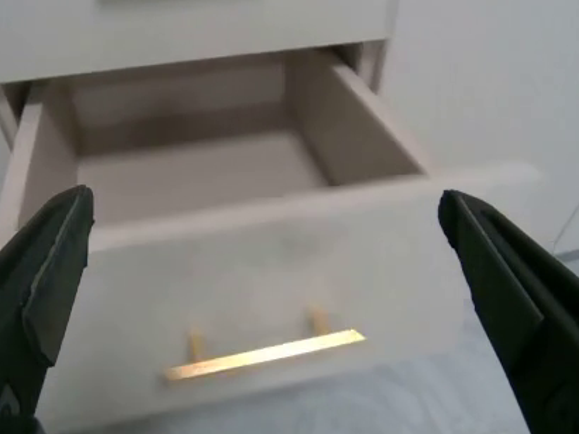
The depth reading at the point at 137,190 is 46.1 cm.
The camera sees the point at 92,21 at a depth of 33.1 cm.
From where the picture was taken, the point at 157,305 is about 25.6 cm away.
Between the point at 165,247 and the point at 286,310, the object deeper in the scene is the point at 286,310.
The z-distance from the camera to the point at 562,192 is 62.7 cm.
